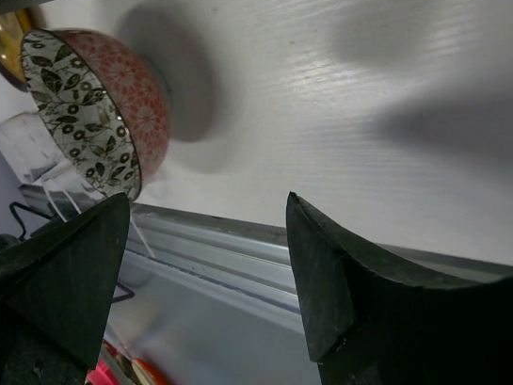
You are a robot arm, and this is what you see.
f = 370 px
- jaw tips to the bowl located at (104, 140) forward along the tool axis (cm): 10.5
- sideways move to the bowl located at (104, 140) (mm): left 82
